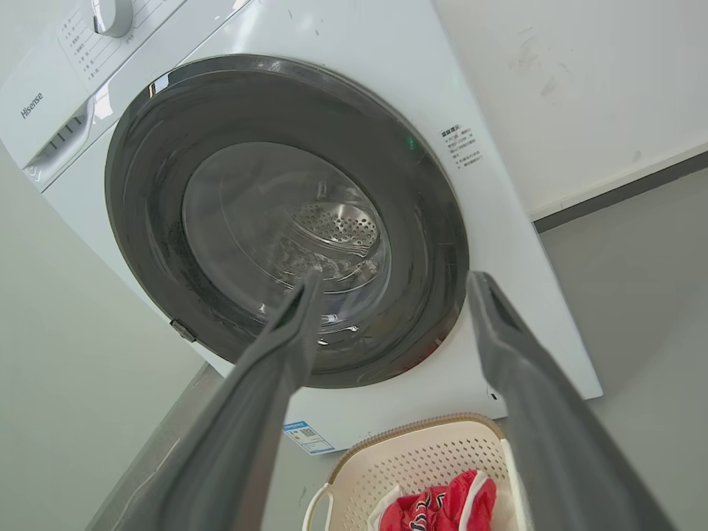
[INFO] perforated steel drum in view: YES
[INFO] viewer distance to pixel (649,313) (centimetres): 63.7
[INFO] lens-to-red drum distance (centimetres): Red drum not found
